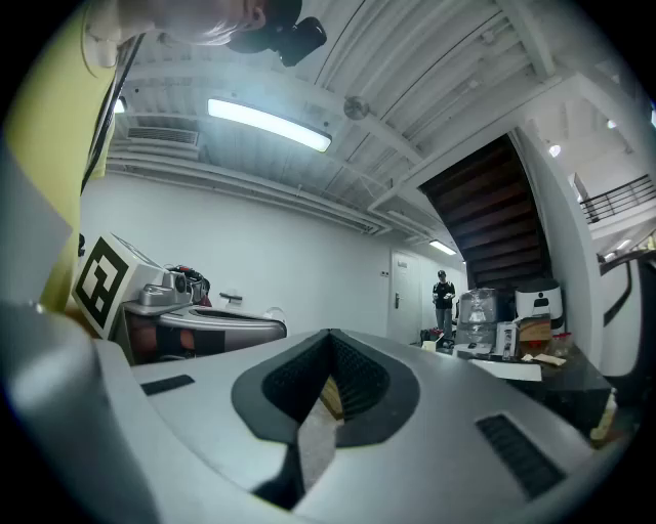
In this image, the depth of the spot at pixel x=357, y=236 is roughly 3.08 m.
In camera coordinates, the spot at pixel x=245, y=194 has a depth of 2.04 m.
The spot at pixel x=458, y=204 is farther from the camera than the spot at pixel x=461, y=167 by 0.35 m.
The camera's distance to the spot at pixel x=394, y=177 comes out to 1.99 m.
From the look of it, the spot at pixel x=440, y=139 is 1.22 m from the camera.
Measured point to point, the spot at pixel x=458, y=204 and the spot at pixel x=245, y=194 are 3.09 m apart.
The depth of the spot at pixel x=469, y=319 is 1.50 m.
